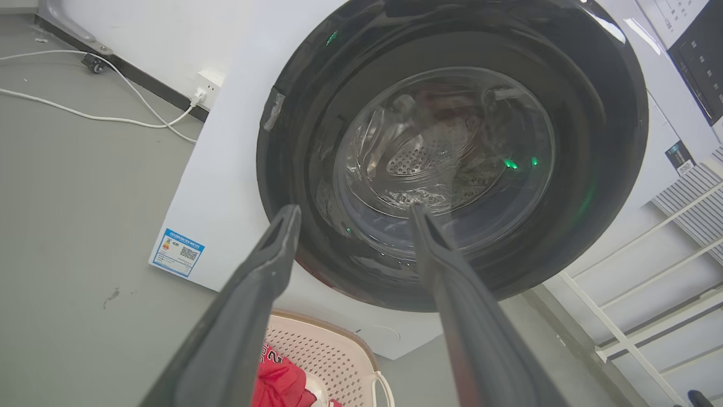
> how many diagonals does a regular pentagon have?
A regular pentagon has five diagonals.
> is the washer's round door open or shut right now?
The round door is shut.
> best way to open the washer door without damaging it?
Pull gently at the edge of the door and let it swing on its hinge without forcing it.
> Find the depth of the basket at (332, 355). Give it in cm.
The camera is 55.5 cm from the basket at (332, 355).
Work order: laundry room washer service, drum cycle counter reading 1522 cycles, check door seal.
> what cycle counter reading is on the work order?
The work order lists a reading of 1522 cycles.
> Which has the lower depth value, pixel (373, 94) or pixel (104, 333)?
Pixel (373, 94) is closer to the camera.
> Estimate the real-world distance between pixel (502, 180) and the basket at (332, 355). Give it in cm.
Around 46.4 cm.
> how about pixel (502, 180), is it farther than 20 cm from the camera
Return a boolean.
true
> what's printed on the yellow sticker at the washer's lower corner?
The sticker is blue and white, not yellow.
